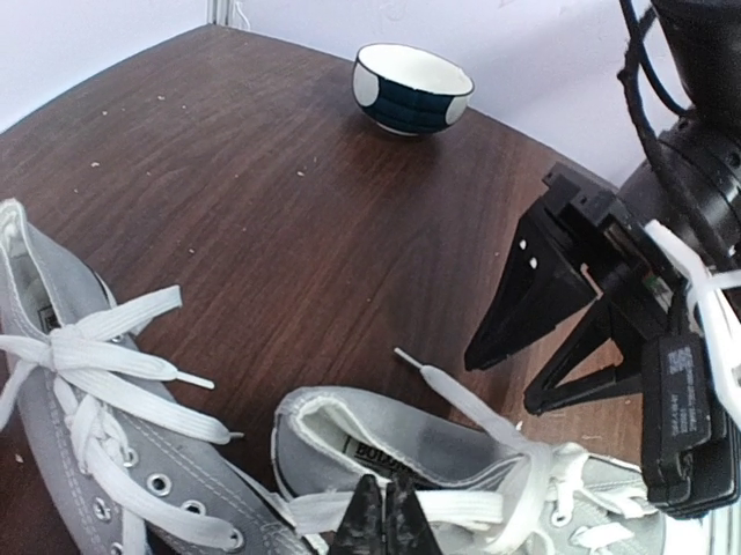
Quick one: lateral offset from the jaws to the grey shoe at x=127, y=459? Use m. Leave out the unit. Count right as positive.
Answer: -0.092
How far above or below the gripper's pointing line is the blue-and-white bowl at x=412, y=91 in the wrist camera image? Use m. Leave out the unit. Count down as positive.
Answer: -0.114
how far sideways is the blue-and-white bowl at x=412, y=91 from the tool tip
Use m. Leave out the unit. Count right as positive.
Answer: +0.022
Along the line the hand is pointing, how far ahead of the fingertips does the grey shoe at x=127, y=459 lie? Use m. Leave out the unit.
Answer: 0.011
